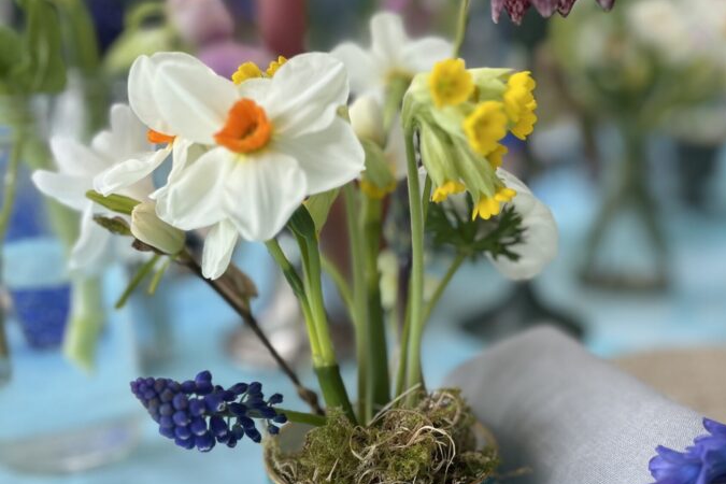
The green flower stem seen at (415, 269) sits 483 mm from the camera.
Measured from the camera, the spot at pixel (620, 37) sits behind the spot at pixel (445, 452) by 332 mm.
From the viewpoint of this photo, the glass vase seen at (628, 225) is 886 mm away.
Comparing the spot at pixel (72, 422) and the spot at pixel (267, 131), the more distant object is the spot at pixel (72, 422).
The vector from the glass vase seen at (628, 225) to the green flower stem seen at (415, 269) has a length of 425 mm.
